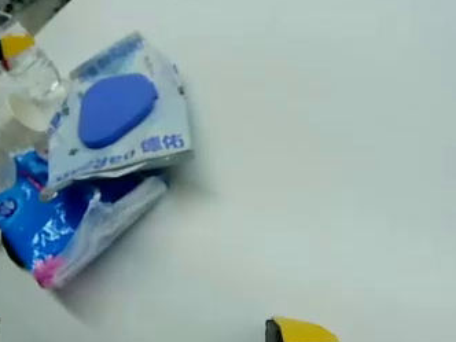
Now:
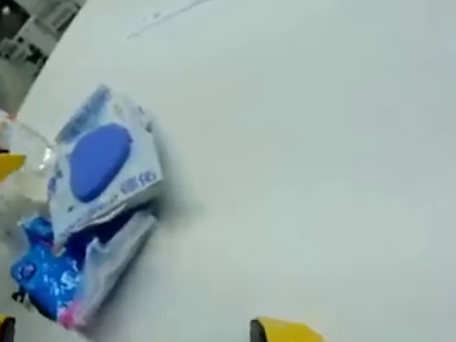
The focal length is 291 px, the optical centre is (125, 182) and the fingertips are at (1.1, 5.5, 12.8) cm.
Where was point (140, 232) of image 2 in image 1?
[147, 199]
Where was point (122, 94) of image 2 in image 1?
[156, 47]
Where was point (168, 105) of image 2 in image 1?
[203, 71]
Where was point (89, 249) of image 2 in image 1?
[93, 204]
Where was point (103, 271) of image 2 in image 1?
[99, 232]
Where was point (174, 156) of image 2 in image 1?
[201, 127]
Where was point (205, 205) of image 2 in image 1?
[222, 188]
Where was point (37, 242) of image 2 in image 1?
[25, 179]
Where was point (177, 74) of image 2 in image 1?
[222, 46]
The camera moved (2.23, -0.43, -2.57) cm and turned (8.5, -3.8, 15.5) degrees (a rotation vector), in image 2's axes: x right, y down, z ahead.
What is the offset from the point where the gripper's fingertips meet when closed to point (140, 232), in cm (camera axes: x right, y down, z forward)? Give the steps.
Match in image 1: (147, 199)
Lens distortion: small
Corrected for the turn = (147, 199) rotated by (-8.5, 3.8, -15.5) degrees = (177, 233)
Disparity in x = 177 − 140 = 37 px
Pixels from centre = 177 − 125 = 52 px
Depth = (focal length × move right − pixels from centre × move ahead) ÷ disparity = (291 × 2.23 − 52 × (-2.57)) ÷ 37 = (648.93 − (-133.64)) ÷ 37 = 782.57 ÷ 37 = 21.2 cm
Right of the camera = (x − centre x) × depth ÷ focal length = (140 − 125) × 21.2 ÷ 291 = 1.1 cm
Down from the camera = (y − centre y) × depth ÷ focal length = (232 − 182) × 21.2 ÷ 291 = 3.6 cm
Offset = (right, down, depth) − fingertips = (1.1, 3.6, 21.2) − (1.1, 5.5, 12.8) = (0.0, -1.9, 8.4) cm
Is that point where the fingertips would close? no
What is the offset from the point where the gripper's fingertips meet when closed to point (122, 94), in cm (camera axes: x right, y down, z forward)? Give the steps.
Match in image 1: (156, 47)
Lens distortion: large, but it has little effect on this depth
Corrected for the turn = (156, 47) rotated by (-8.5, 3.8, -15.5) degrees = (143, 90)
Disparity in x = 143 − 122 = 21 px
Pixels from centre = 143 − 125 = 18 px
Depth = (focal length × move right − pixels from centre × move ahead) ÷ disparity = (291 × 2.23 − 18 × (-2.57)) ÷ 21 = (648.93 − (-46.26)) ÷ 21 = 695.19 ÷ 21 = 33.1 cm
Right of the camera ≈ -0.3 cm
Down from the camera ≈ -10.4 cm
Offset = (right, down, depth) − fingertips = (-0.3, -10.4, 33.1) − (1.1, 5.5, 12.8) = (-1.4, -15.9, 20.3) cm
Is that point where the fingertips would close? no
